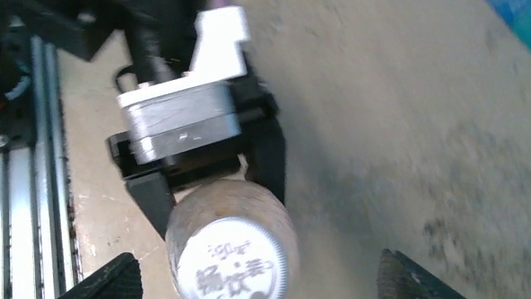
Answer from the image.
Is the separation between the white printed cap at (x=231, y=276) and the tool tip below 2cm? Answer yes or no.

yes

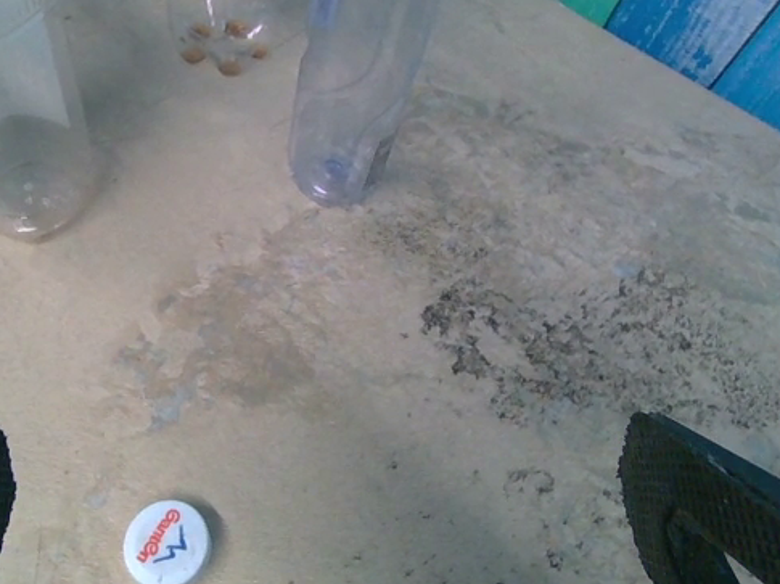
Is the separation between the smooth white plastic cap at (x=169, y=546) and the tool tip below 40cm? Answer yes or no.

yes

